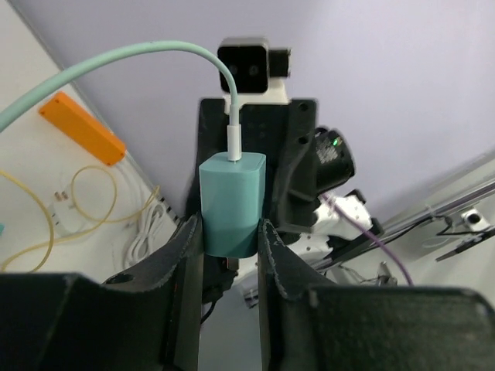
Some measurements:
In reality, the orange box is 57 millimetres wide.
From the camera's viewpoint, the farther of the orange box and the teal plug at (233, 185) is the orange box.
